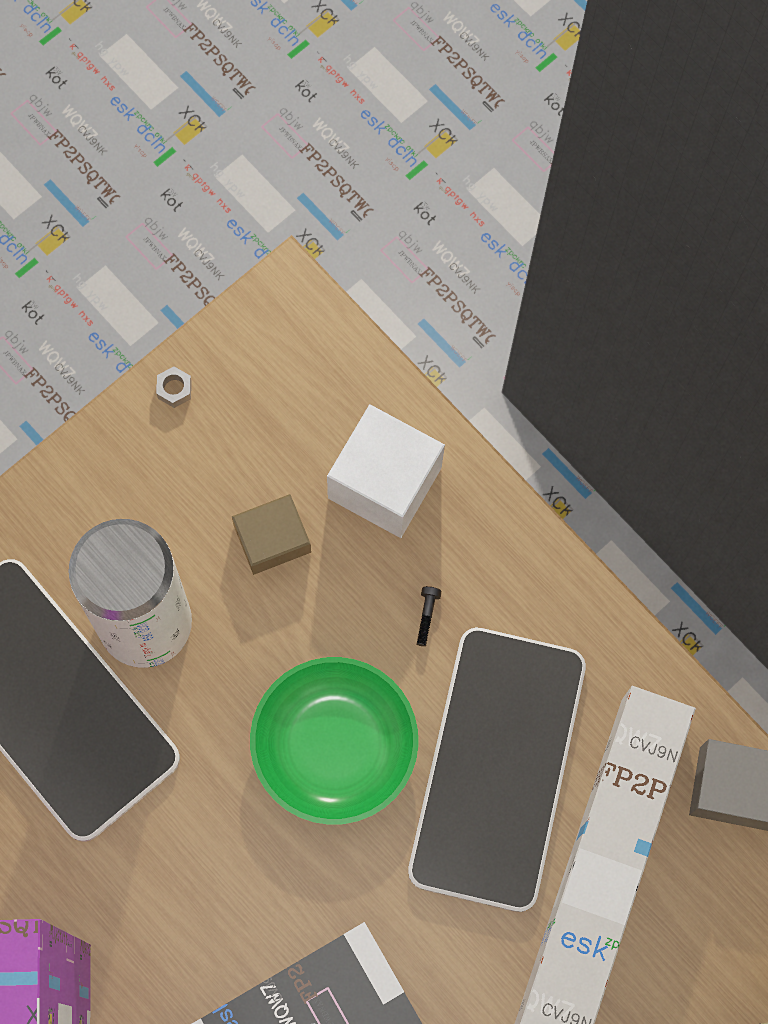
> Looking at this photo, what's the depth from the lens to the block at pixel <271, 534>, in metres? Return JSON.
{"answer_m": 1.175}
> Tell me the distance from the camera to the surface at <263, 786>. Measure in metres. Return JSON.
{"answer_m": 1.142}
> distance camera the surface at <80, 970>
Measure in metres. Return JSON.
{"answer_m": 1.090}
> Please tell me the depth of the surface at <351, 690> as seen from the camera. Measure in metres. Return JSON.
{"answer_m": 1.169}
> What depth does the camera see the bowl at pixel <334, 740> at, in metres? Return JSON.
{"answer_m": 1.164}
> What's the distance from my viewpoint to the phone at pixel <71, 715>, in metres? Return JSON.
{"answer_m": 1.161}
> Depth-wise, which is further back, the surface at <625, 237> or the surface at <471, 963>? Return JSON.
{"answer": "surface at <625, 237>"}
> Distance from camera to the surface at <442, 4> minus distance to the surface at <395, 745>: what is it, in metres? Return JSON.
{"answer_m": 1.065}
